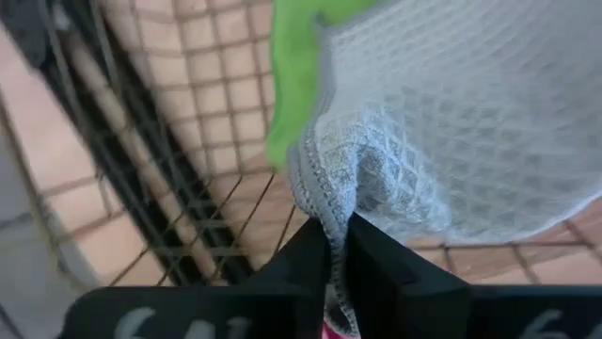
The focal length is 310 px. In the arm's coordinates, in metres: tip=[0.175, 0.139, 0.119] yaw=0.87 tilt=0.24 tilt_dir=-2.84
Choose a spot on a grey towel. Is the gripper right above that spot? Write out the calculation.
Grey towel: at (331, 212)
Going straight down, the gripper lands at: (353, 161)
Gap right in the image ≈ 0.002 m
Gap up in the image ≈ 0.012 m, after correcting for the viewing angle (in raw pixels, the point is below the landing spot)
Image right, in the arm's axes = (cos(yaw), sin(yaw)) = (cos(0.87), sin(0.87)) = (0.645, 0.764)
Image up, in the arm's axes = (-sin(yaw), cos(yaw)) = (-0.764, 0.645)
Move = gap right × image right + gap up × image up = 0.002 × (0.645, 0.764) + 0.012 × (-0.764, 0.645) = (-0.008, 0.009) m
New position = tip + move = (0.175, 0.139) + (-0.008, 0.009) = (0.167, 0.148) m
Length of the move = √((-0.008)² + 0.009²) = 0.012 m
Lined up (within 0.02 m)? 0.012 < 0.02, so yes
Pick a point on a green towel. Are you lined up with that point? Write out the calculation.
Green towel: at (296, 65)
Going straight down, the gripper lands at: (353, 161)
Gap right in the image ≈ -0.039 m
Gap up in the image ≈ 0.070 m
Image right, in the arm's axes = (cos(yaw), sin(yaw)) = (cos(0.87), sin(0.87)) = (0.645, 0.764)
Image up, in the arm's axes = (-sin(yaw), cos(yaw)) = (-0.764, 0.645)
Move = gap right × image right + gap up × image up = -0.039 × (0.645, 0.764) + 0.070 × (-0.764, 0.645) = (-0.079, 0.015) m
New position = tip + move = (0.175, 0.139) + (-0.079, 0.015) = (0.096, 0.154) m
Length of the move = √((-0.079)² + 0.015²) = 0.080 m
Lined up (within 0.02 m)? 0.080 ≥ 0.02, so no
